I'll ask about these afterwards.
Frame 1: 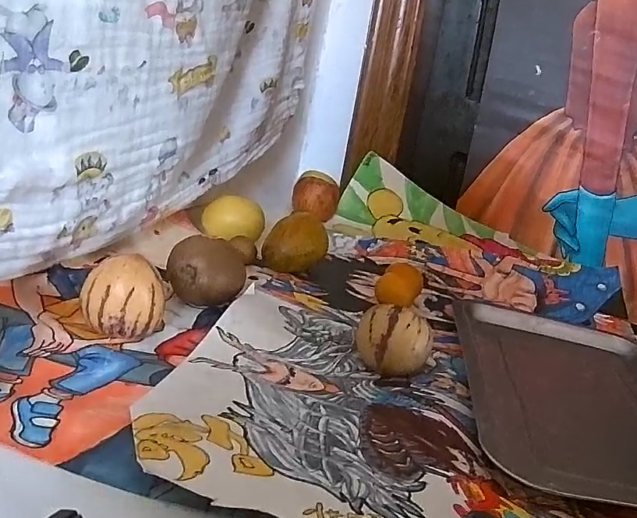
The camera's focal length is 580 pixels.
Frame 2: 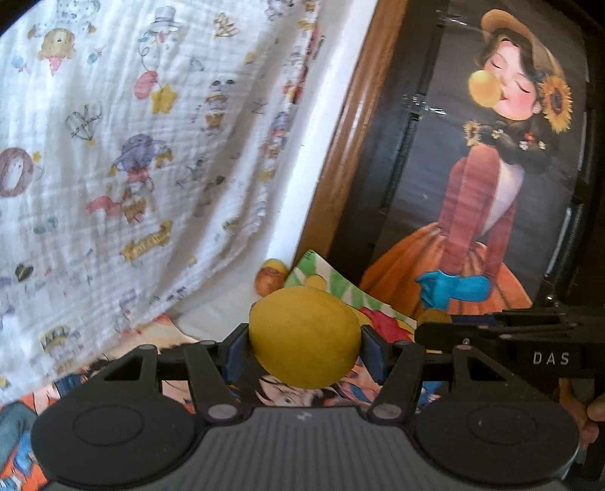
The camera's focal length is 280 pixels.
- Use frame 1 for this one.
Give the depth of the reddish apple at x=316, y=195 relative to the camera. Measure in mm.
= 764
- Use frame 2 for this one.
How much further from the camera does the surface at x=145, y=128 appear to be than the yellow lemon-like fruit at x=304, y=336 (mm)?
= 77
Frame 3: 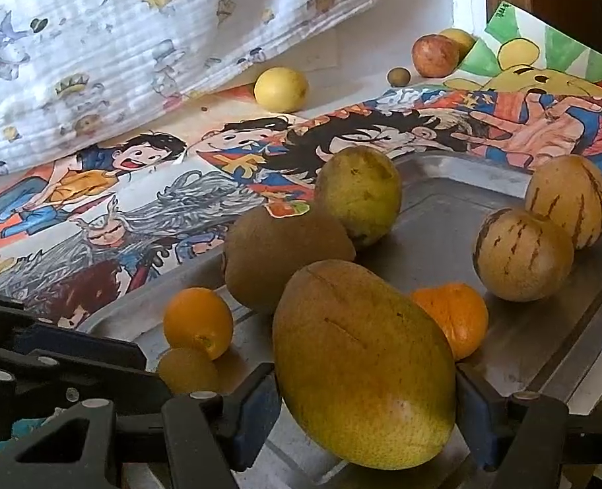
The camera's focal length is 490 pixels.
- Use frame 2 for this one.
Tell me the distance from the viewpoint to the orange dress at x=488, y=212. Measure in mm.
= 710
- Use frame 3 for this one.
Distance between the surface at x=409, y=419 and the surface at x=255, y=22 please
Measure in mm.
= 513
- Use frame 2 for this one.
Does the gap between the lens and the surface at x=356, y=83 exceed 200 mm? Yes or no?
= Yes
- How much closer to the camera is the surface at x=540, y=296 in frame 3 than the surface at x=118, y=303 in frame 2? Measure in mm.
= 49
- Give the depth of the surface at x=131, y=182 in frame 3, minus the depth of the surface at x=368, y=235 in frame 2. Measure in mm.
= -406
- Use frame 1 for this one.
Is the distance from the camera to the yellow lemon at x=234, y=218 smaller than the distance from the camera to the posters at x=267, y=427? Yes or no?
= No
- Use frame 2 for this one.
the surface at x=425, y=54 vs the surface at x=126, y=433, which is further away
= surface at x=425, y=54
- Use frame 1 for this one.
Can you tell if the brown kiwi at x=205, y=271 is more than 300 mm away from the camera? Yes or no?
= Yes
